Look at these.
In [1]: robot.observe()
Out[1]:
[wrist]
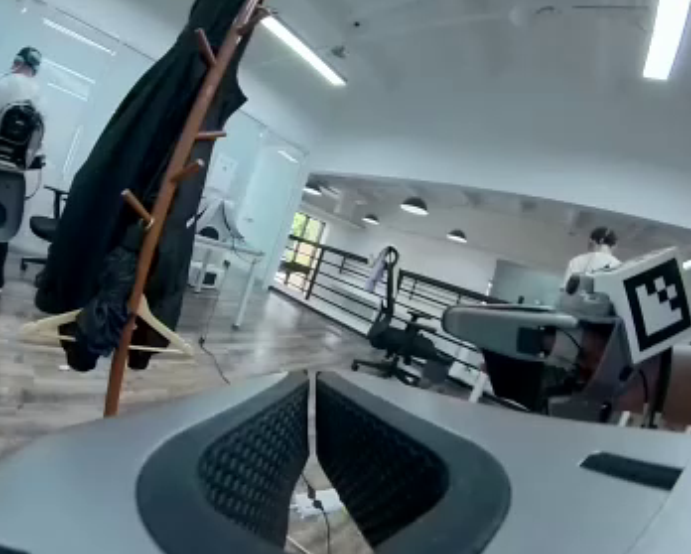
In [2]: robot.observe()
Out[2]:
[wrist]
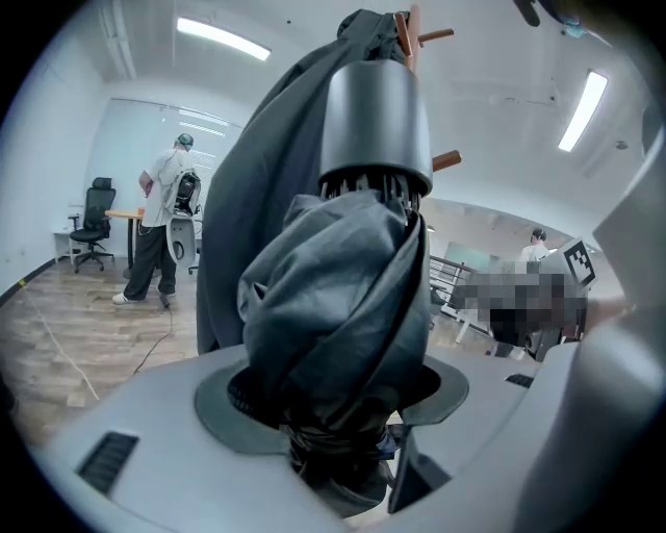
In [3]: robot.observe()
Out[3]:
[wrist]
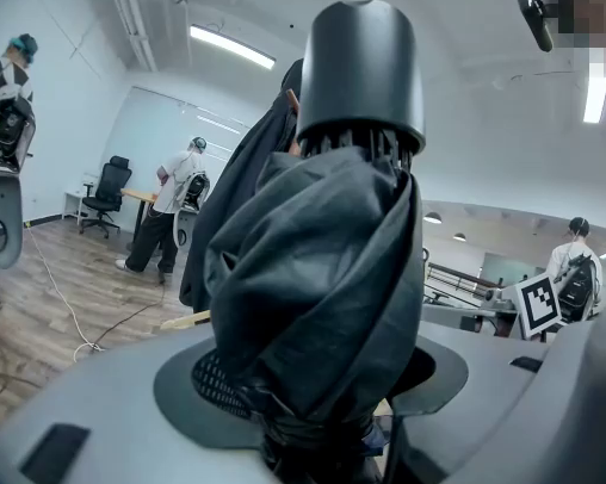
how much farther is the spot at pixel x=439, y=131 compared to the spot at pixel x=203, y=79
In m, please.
The spot at pixel x=439, y=131 sits 0.37 m further back.

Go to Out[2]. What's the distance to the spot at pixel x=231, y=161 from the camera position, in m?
Roughly 0.14 m.

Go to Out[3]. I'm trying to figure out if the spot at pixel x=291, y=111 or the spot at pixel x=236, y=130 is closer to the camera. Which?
The spot at pixel x=291, y=111 is closer.

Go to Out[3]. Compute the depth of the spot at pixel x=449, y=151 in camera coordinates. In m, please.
It's 2.65 m away.

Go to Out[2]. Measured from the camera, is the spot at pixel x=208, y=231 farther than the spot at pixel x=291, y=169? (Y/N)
N

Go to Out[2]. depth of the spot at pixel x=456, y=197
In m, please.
It's roughly 2.57 m from the lens.

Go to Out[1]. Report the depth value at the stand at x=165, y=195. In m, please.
Maybe 0.58 m.

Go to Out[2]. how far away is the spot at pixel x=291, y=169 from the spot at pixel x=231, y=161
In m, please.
I get 0.07 m.

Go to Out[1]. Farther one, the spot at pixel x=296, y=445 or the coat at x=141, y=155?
The coat at x=141, y=155, it's more distant.

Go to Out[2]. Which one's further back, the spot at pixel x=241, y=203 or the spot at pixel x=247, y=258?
The spot at pixel x=247, y=258.

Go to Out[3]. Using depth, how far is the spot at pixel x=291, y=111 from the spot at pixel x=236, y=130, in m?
My estimate is 3.38 m.

